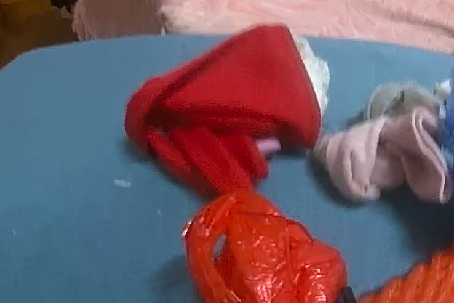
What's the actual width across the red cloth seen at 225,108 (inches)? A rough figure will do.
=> 3 in
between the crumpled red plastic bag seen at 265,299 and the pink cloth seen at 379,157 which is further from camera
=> The pink cloth
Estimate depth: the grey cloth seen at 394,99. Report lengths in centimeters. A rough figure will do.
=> 20 cm
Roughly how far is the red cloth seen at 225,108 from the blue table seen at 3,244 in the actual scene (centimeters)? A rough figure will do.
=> 14 cm
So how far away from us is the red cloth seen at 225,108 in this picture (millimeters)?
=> 183 mm
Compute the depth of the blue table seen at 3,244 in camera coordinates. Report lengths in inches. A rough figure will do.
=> 6 in
